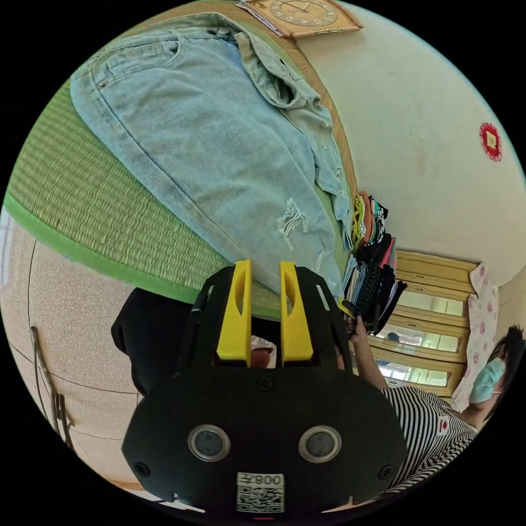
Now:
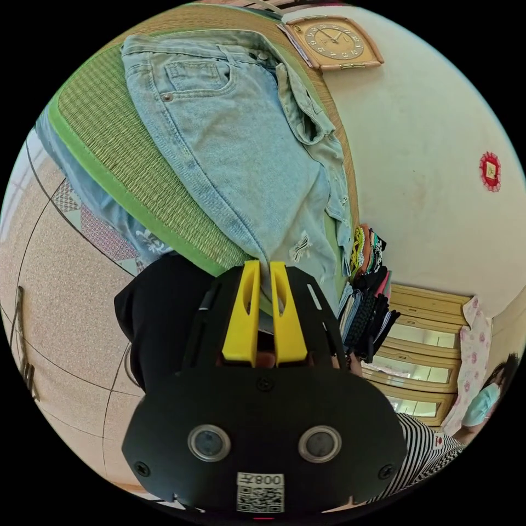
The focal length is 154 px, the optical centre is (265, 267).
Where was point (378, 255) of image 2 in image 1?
[380, 224]
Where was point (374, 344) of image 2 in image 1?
[382, 317]
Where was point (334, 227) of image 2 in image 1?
[330, 202]
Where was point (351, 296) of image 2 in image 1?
[356, 268]
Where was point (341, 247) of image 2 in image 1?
[340, 222]
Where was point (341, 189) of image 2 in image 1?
[333, 158]
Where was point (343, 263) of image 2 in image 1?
[344, 237]
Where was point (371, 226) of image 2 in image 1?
[371, 193]
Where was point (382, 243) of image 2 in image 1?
[384, 210]
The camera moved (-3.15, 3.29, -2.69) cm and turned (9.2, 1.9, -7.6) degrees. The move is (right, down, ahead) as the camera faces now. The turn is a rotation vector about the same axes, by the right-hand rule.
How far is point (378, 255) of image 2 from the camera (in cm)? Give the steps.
In image 1: (380, 224)
Lens distortion: too large to triangulate
Depth ≈ 79.3 cm
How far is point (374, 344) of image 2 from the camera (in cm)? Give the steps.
In image 1: (382, 317)
Lens distortion: too large to triangulate
Depth ≈ 60.8 cm
